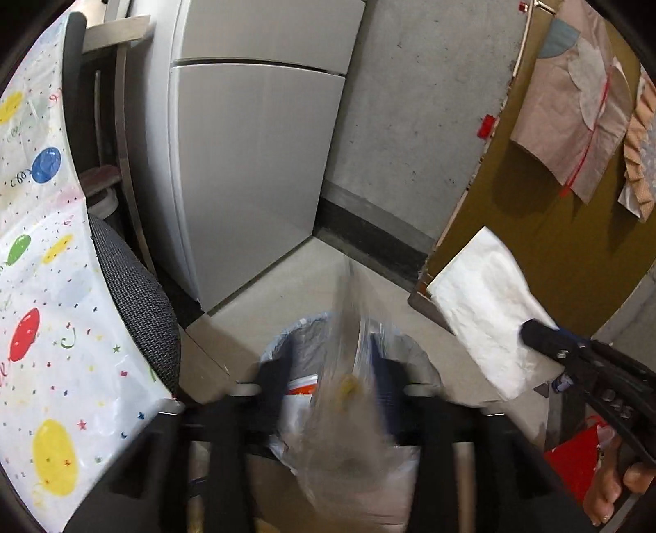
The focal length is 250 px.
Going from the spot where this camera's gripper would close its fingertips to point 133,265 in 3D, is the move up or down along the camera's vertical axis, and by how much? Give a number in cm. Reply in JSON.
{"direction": "up", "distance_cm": 4.4}

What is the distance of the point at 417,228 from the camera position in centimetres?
79.8

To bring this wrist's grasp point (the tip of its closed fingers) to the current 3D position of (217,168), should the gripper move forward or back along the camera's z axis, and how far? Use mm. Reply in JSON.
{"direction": "forward", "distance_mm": 279}

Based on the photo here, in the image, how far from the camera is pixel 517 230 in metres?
0.56

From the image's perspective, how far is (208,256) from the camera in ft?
1.73

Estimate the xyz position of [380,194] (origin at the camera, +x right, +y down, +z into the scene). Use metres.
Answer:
(0.168, -0.283, 0.801)

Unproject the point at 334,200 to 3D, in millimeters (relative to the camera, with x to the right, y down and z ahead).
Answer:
(17, -291, 910)

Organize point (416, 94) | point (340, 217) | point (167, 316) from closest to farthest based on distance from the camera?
point (167, 316), point (416, 94), point (340, 217)

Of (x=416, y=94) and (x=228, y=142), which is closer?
(x=228, y=142)

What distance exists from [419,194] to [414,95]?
12.49 inches

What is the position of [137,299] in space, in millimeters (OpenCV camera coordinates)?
(-118, 13, 121)

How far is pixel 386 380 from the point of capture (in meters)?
0.09

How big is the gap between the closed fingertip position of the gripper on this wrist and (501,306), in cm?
12.3

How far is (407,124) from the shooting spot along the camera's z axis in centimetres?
61.9

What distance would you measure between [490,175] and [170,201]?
0.75m

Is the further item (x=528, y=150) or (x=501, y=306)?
(x=528, y=150)

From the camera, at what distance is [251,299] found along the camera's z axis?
710 millimetres

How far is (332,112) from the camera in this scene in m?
0.60

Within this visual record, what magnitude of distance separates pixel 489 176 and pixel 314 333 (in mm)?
585

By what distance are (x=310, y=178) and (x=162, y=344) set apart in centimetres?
69.1

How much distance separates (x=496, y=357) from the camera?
14.7cm

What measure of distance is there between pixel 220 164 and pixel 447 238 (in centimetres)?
64.8

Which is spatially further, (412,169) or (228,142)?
(412,169)

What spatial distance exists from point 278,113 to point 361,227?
539 millimetres

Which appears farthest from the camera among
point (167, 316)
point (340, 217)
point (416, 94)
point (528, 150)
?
point (340, 217)

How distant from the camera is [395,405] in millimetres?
75

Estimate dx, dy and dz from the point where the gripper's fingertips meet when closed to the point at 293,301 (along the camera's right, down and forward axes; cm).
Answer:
(-10.7, 3.3, 60.9)
